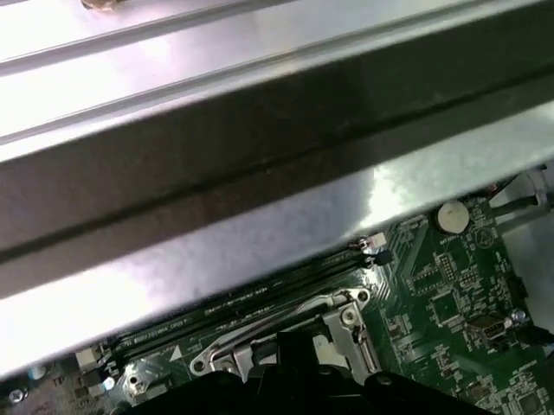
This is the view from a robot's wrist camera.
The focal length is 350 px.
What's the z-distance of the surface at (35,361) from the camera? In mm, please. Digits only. 31
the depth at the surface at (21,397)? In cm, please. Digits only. 16
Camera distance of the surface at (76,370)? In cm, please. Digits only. 17
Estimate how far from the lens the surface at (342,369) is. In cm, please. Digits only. 11
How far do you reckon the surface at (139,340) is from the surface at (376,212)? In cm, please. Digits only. 17
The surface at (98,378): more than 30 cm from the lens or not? No.
